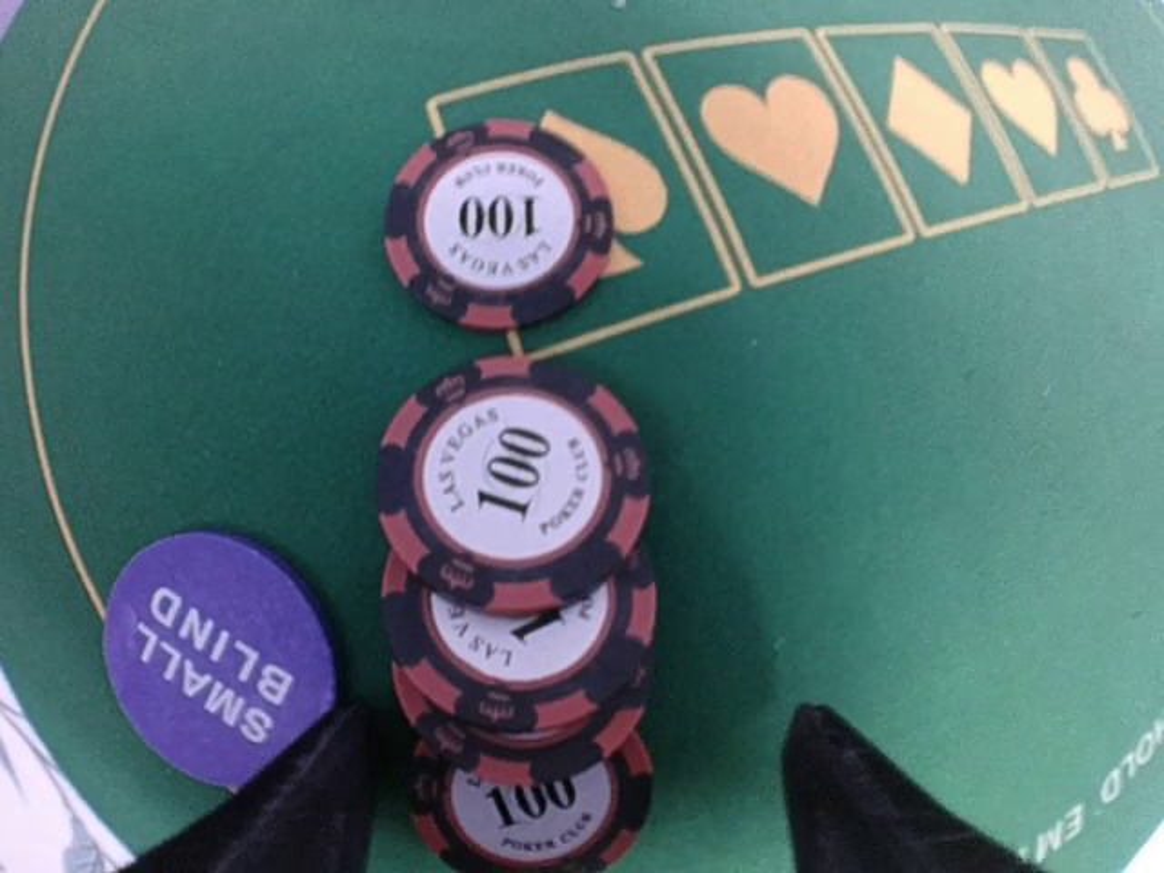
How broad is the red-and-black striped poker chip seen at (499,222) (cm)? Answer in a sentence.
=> To grasp the red-and-black striped poker chip seen at (499,222), the gripper must open about 3.9 cm.
